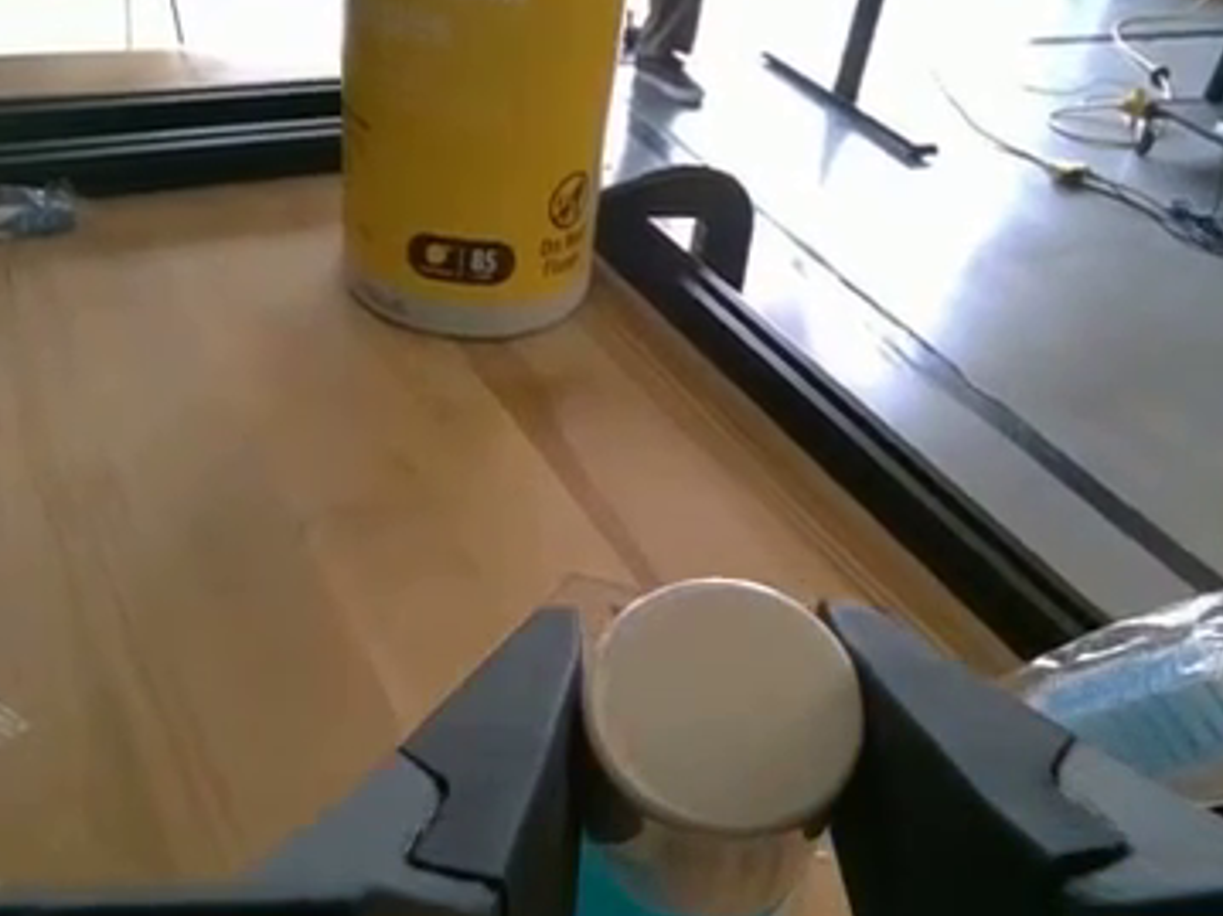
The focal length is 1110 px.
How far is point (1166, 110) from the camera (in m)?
3.246
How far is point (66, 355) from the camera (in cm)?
39.8
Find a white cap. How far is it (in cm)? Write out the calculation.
Pixel: (727, 727)
Edge pixels: (584, 706), (860, 706)
Apparent size = 860 - 584 = 276 px
Actual size ≈ 2.2 cm
Distance from the camera = focal length × actual size / apparent size = 1110 × 2.2 / 276 = 8.8 cm
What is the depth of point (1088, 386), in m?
2.154
